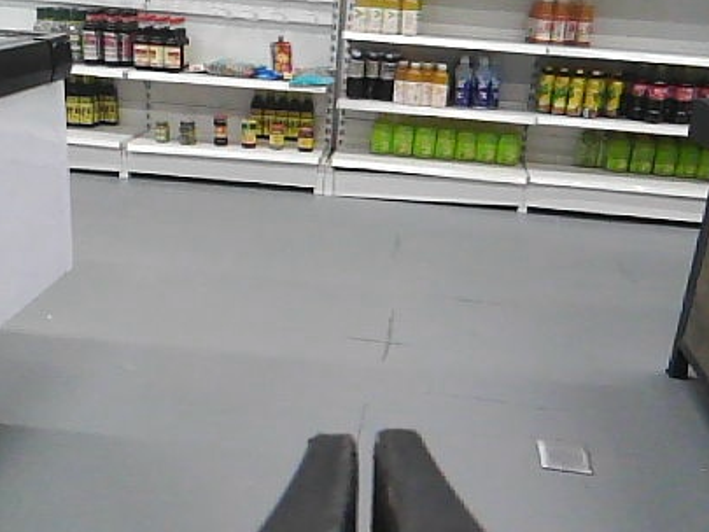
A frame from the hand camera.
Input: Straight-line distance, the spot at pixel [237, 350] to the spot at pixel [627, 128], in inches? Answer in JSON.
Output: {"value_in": 90}
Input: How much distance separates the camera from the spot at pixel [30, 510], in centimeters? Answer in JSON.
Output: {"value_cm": 165}
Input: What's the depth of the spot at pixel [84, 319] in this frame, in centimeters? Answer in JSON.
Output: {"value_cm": 250}
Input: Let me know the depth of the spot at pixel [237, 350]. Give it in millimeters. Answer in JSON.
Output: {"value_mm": 2364}
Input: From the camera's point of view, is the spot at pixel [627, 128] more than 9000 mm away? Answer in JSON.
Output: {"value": false}
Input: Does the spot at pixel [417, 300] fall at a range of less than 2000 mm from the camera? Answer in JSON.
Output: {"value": false}
